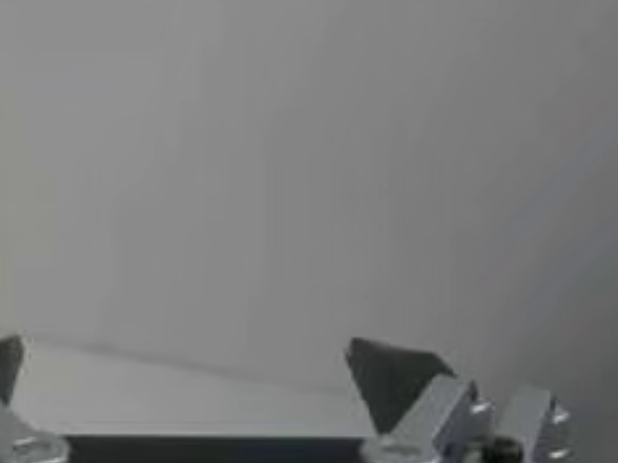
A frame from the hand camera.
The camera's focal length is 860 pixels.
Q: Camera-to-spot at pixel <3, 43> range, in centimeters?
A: 56.7 centimetres
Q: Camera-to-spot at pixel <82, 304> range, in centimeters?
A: 61.4 centimetres
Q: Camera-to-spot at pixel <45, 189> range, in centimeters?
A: 59.3 centimetres
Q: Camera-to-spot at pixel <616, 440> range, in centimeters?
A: 66.0 centimetres
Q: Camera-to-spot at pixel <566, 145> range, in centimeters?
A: 60.5 centimetres
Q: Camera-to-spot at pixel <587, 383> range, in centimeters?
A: 64.8 centimetres
